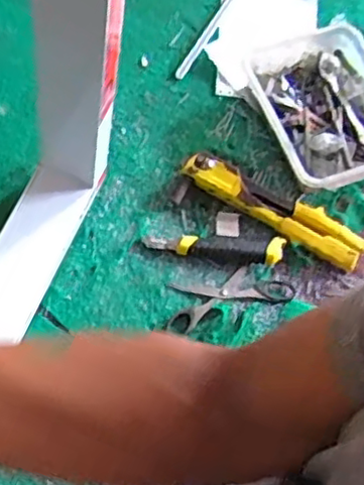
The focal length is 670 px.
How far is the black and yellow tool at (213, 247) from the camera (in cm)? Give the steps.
Opposite edges: (141, 245), (284, 248)
True span across the view ≈ 17.9 cm
Apparent span = √((284 − 141)² + (248 − 245)²) = 143 px
Distance = focal length × true span / apparent span = 670 × 17.9 / 143 = 83.9 cm
